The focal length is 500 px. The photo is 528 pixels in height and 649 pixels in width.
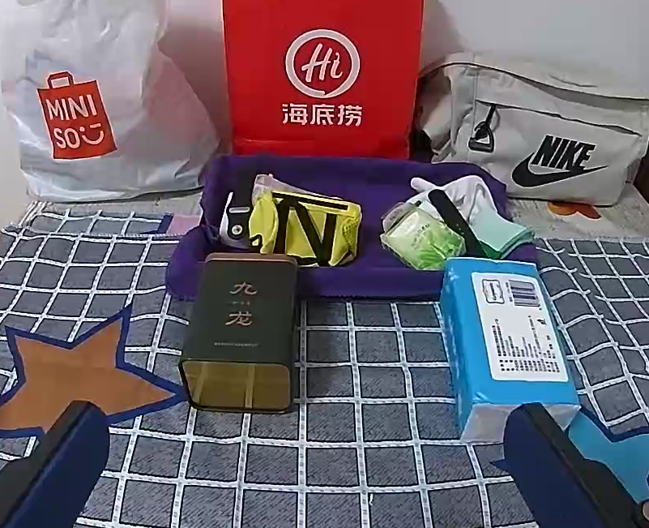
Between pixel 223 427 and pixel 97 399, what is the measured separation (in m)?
0.107

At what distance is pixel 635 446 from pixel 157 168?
0.571 metres

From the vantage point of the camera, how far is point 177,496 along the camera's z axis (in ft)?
1.008

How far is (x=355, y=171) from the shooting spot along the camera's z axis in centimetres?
61.1

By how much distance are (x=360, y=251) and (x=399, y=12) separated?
0.898 ft

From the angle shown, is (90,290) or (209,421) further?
(90,290)

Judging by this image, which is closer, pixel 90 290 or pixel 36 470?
pixel 36 470

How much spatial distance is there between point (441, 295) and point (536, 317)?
9.9 cm

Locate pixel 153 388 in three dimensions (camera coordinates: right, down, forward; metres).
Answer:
(-0.137, 0.100, 0.375)

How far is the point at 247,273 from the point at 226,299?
0.035 m

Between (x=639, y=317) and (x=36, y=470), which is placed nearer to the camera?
(x=36, y=470)

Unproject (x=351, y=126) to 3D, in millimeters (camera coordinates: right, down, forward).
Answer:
(33, -167, 594)

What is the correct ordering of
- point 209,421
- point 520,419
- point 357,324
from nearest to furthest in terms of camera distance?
point 520,419 → point 209,421 → point 357,324

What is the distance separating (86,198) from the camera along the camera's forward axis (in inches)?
22.19

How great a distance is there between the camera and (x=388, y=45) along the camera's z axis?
52.9 centimetres

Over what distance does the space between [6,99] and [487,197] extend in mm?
582

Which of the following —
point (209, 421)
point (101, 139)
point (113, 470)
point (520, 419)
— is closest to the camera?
point (520, 419)

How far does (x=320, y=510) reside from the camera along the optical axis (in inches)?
12.20

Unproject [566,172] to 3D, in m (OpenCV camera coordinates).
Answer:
(0.324, -0.122, 0.602)

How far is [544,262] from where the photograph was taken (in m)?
0.523

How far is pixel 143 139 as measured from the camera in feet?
1.683

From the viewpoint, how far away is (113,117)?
1.576 ft

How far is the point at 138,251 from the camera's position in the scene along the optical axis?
19.99 inches
